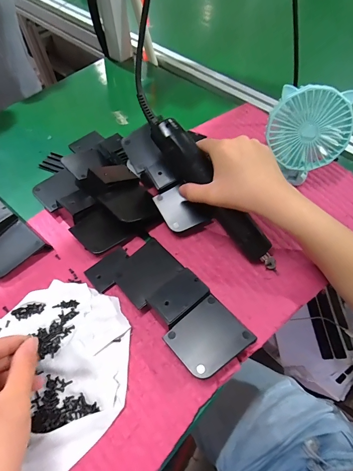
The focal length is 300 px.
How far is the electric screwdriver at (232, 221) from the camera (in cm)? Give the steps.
Edges: (153, 122), (275, 268)
Real size across the view ~ 23.0 cm
Apparent size = sqrt((275 - 153)**2 + (268 - 122)**2) = 190 px
Depth = focal length * real size / apparent size = 300 * 23.0 / 190 = 36.3 cm
